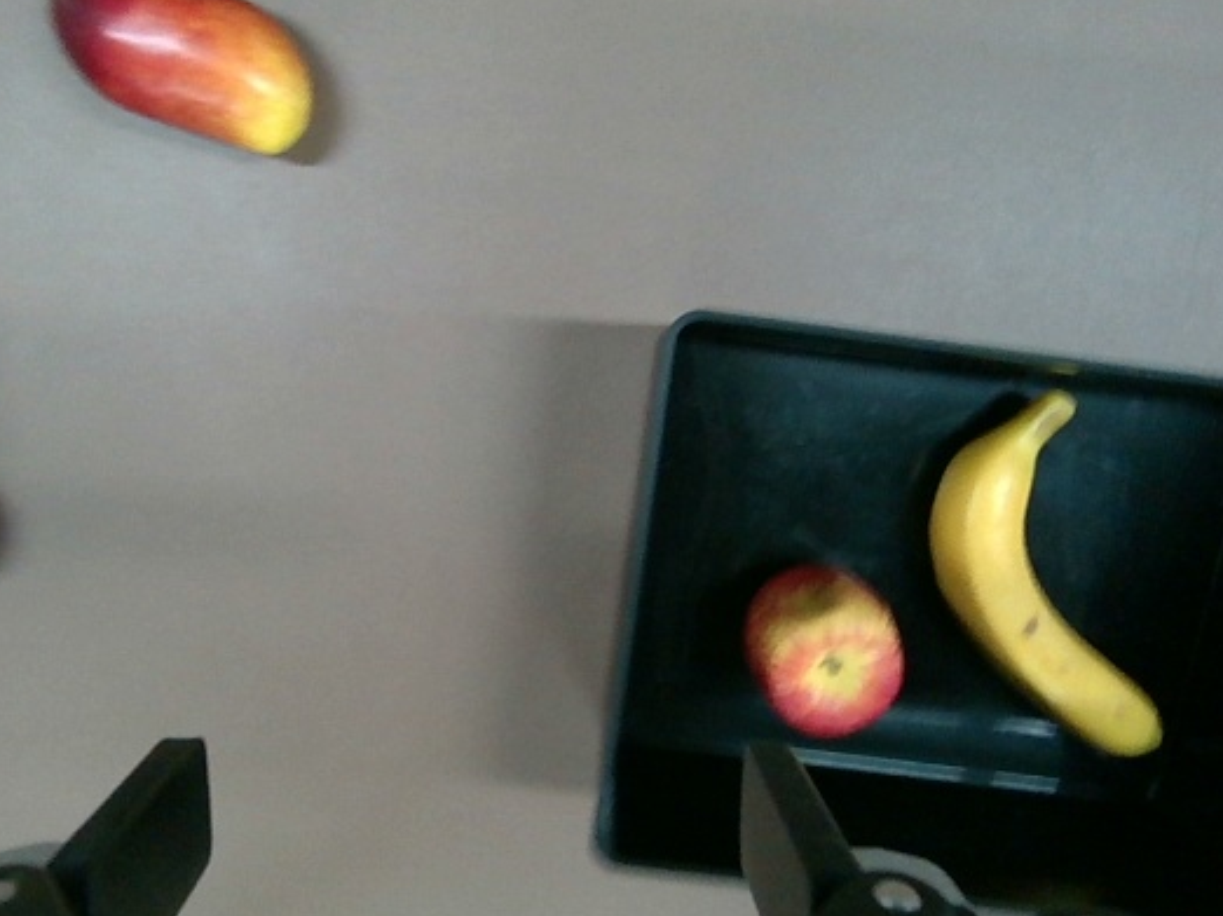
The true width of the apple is 7 cm.
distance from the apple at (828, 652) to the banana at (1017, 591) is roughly 10 cm
